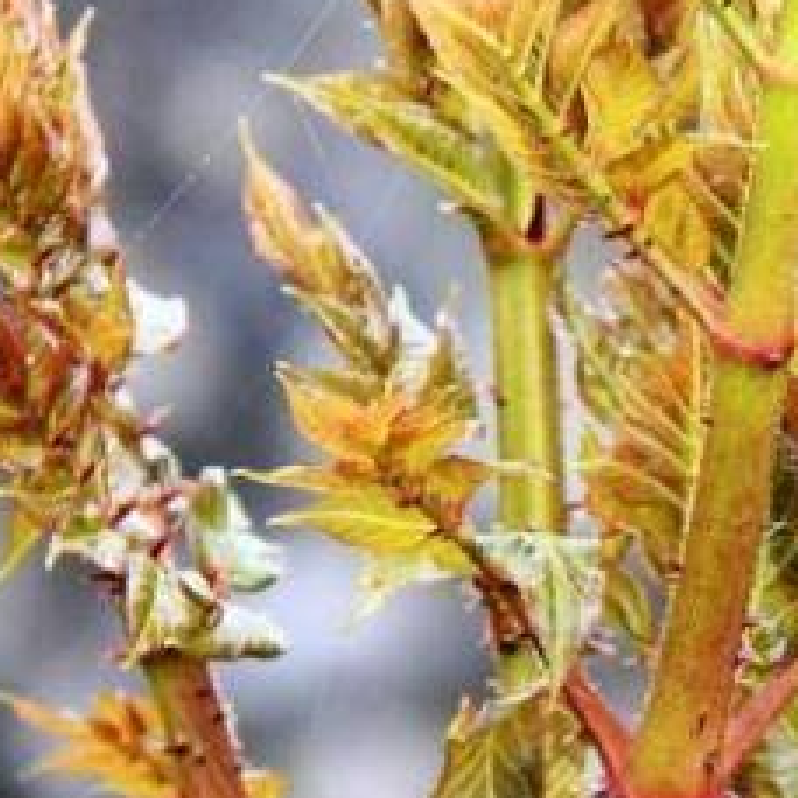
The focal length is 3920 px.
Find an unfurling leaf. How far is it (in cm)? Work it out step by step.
Position in the image: (369, 404)
Endpoints: (253, 155), (428, 575)
Apparent size = sqrt((428 - 253)^2 + (575 - 155)^2) = 455 px
Real size ≈ 3.6 cm
Depth = focal length * real size / apparent size = 3920 * 3.6 / 455 = 31.0 cm
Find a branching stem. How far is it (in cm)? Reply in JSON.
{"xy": [712, 554], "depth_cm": 30.6}
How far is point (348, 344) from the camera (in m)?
0.328
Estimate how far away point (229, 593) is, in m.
0.323
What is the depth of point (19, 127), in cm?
30.3
